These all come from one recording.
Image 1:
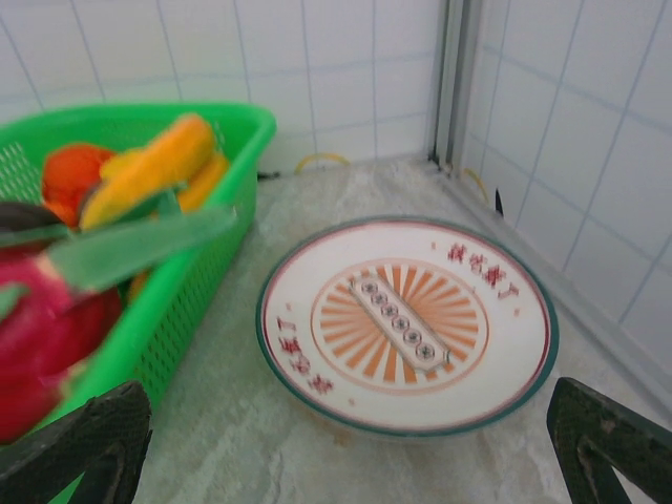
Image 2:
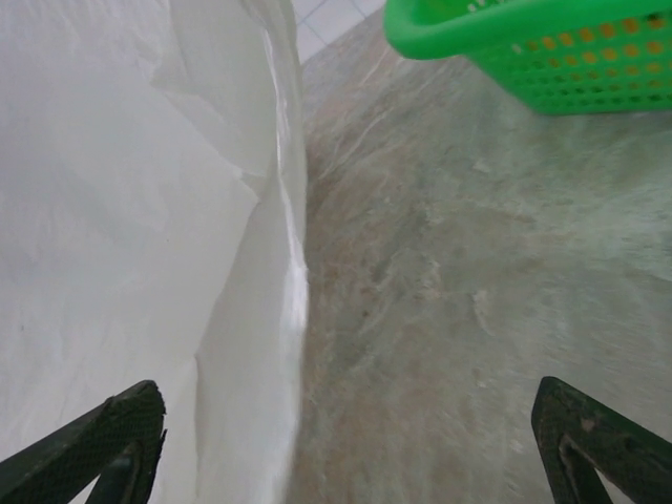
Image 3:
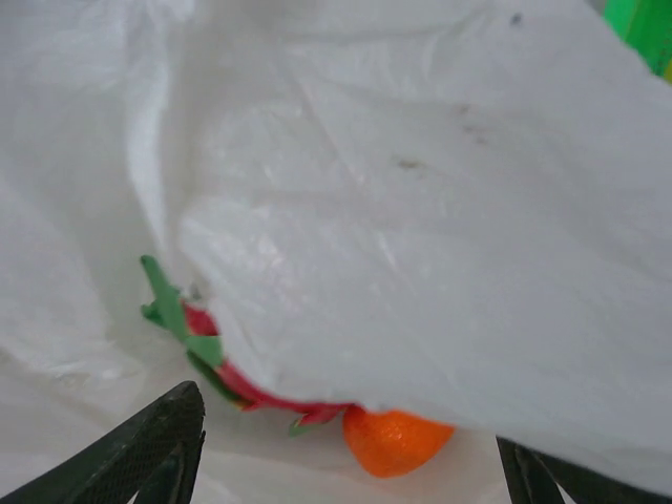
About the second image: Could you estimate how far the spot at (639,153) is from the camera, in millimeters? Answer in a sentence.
It's 184 millimeters away.
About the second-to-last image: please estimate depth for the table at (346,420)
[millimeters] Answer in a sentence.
I'd say 234 millimeters.
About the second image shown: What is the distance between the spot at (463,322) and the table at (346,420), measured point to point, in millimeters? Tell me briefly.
roughly 88 millimeters
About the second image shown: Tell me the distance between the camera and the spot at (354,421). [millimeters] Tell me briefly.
Close to 229 millimeters.
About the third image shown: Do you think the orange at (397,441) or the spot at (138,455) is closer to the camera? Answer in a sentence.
It looks like the spot at (138,455) is nearer.
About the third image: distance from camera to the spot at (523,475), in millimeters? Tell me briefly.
81 millimeters or so.
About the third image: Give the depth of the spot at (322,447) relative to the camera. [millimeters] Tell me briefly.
261 millimeters, roughly.
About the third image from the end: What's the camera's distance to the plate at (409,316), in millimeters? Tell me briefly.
Estimated at 293 millimeters.
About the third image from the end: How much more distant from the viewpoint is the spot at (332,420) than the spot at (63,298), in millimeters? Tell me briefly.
37 millimeters, approximately.
